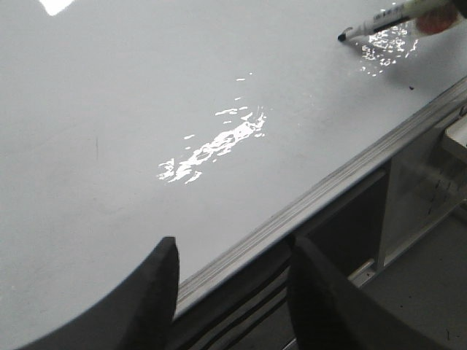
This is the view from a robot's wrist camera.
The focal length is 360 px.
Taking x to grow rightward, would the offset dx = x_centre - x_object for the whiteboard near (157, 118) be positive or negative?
positive
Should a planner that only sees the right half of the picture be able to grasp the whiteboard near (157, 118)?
no
